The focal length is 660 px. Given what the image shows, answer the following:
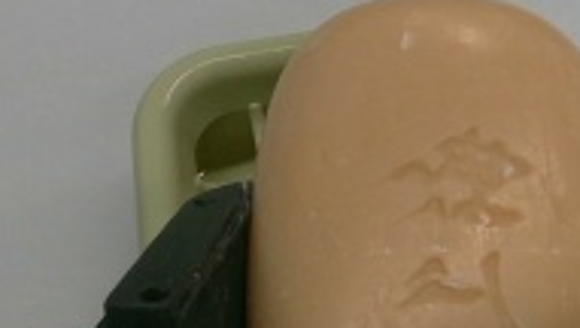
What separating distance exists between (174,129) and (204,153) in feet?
0.044

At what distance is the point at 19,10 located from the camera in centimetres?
19.9

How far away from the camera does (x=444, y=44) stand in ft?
0.286

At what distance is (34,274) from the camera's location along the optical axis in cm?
16.0

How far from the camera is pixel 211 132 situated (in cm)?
15.2

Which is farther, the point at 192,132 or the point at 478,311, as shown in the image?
the point at 192,132

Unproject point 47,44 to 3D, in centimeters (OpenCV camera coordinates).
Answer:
(-6.5, -3.3, 19.2)

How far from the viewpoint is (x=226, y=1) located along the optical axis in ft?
0.640

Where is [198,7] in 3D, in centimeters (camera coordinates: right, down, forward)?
(-2.5, -4.4, 19.5)

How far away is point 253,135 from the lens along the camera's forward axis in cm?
15.7

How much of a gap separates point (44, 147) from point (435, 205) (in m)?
0.127

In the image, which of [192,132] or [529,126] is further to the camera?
[192,132]

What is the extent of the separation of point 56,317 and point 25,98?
0.061 metres

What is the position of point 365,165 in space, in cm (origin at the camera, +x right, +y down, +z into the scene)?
(0.9, 0.0, 8.1)

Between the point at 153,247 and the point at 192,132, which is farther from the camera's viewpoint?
the point at 192,132

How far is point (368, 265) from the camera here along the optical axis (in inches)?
2.94

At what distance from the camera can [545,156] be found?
0.257ft

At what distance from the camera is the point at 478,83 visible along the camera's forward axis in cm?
8.3

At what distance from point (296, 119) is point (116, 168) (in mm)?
94
